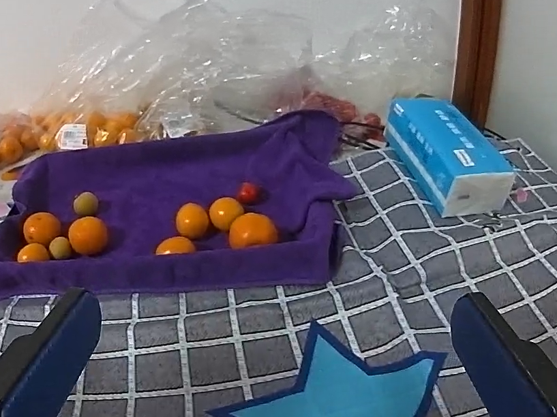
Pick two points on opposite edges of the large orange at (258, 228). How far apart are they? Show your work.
True size ≈ 4.1 cm
Edge pixels: (229, 232), (275, 226)
Size in the image = √((275 - 229)² + (232 - 226)²) = 46 px
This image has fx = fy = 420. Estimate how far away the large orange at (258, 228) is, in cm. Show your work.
Depth = focal length × true size / size in the image = 420 × 4.1 / 46 = 37.4 cm
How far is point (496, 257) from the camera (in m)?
0.348
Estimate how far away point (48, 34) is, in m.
0.555
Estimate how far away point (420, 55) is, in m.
0.556
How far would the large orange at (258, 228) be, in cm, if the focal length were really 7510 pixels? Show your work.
Depth = focal length × true size / size in the image = 7510 × 4.1 / 46 = 669.4 cm
